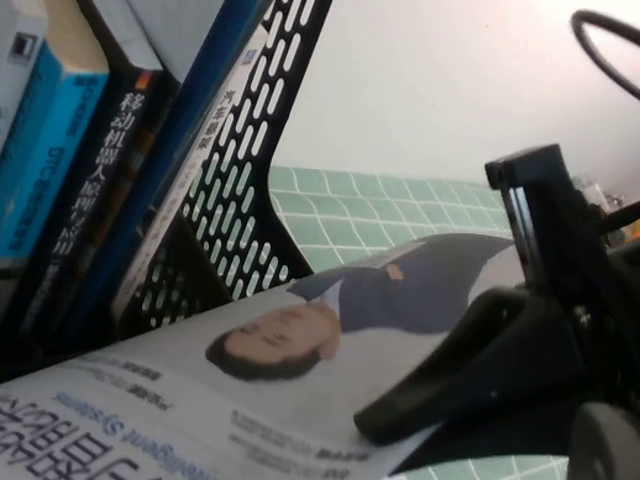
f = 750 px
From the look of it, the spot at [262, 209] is 550 millimeters from the camera.
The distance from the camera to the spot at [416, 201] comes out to 902 millimeters.
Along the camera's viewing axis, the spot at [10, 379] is 347 millimeters out.
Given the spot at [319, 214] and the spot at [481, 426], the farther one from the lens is the spot at [319, 214].
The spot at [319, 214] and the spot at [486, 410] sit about 546 millimeters from each other.
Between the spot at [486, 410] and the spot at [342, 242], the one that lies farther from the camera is the spot at [342, 242].
